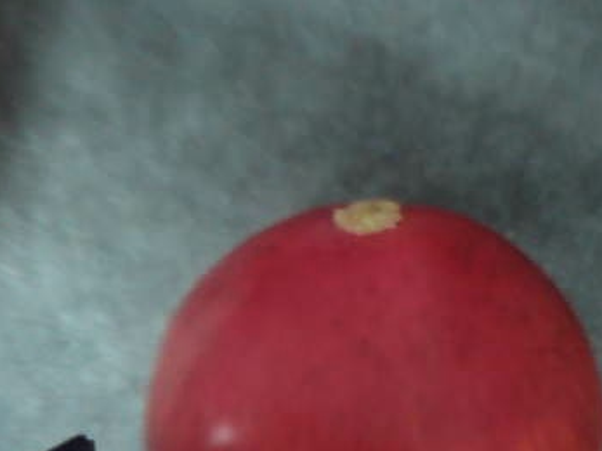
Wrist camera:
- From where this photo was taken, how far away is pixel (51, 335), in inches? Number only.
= 8.0
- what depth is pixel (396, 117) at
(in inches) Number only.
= 6.4
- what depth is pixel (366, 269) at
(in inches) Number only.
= 4.5
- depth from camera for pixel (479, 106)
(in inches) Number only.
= 6.2
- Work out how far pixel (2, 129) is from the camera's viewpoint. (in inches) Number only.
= 7.7
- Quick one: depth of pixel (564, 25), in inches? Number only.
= 5.9
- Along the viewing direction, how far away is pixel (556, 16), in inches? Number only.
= 5.9
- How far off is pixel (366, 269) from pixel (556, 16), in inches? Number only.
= 2.8
